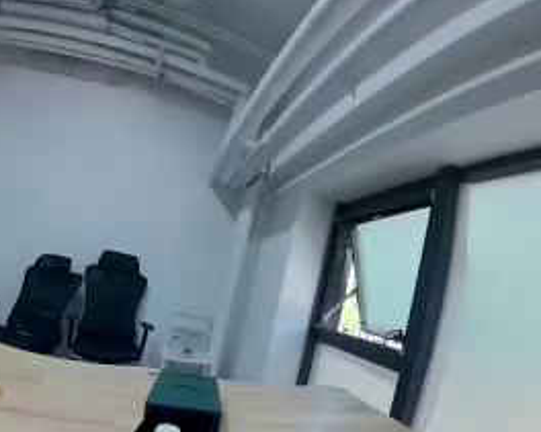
Find which of pixel [531, 150] and the box @ [177, 406] lies farther from the camera. pixel [531, 150]
What's the range from the camera to pixel [458, 183]? A rough figure will do. 128 cm
Which has more distance from the camera: pixel [199, 87] or pixel [417, 361]? pixel [199, 87]
What's the z-distance of pixel [101, 328] from the camera? A rough figure will do. 231 cm
How far does the camera sit from pixel [429, 115]? A rough figure will do. 118 cm
how about pixel [447, 132], is it farther than 190 cm from the camera
Return a boolean. false
Measure how far the box @ [177, 406] and pixel [429, 115] are from each other. A rough figure will do. 130 cm
